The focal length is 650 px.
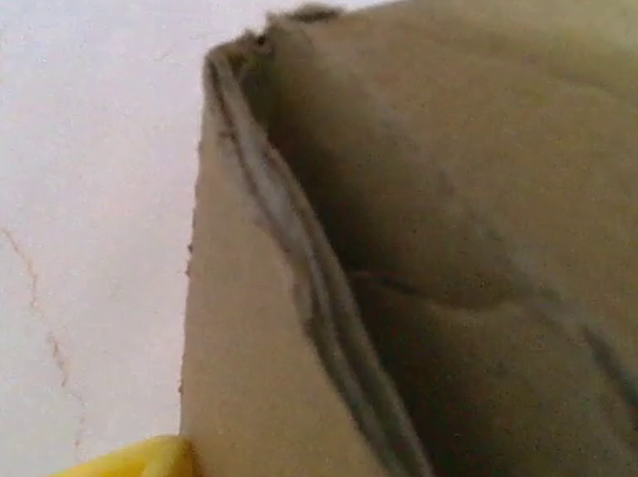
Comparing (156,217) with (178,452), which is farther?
(156,217)

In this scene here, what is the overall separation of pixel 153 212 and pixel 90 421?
7.5cm

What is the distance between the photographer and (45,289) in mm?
209

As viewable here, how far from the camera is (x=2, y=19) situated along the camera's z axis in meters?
0.260

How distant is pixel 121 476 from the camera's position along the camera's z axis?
7.9 centimetres

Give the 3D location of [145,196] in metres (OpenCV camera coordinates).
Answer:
(-0.063, -0.015, 0.231)

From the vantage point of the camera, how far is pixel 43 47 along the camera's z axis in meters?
0.256

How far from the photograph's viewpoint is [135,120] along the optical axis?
0.808 ft

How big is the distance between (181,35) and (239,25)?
0.026 meters

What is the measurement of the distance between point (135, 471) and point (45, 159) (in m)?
0.180

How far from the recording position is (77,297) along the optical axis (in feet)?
0.687

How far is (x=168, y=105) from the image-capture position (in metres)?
0.252

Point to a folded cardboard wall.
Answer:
[488, 328]

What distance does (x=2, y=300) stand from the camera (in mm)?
204

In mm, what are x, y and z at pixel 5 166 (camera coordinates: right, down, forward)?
(-114, -26, 228)

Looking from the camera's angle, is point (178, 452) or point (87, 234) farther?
point (87, 234)
